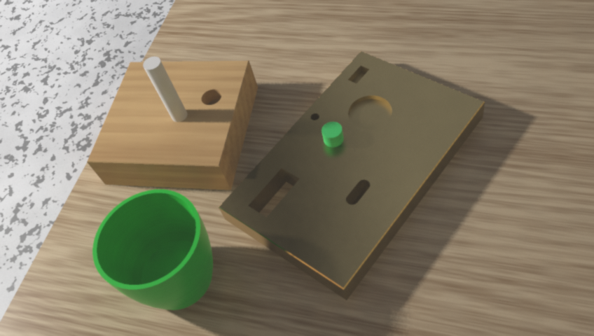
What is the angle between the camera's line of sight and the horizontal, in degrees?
~54°

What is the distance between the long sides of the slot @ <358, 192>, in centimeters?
~0.7 cm

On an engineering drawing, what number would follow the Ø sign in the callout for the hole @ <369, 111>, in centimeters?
~2.6 cm

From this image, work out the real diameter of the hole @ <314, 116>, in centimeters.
~0.5 cm

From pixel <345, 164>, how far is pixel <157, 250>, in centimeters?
~11.5 cm

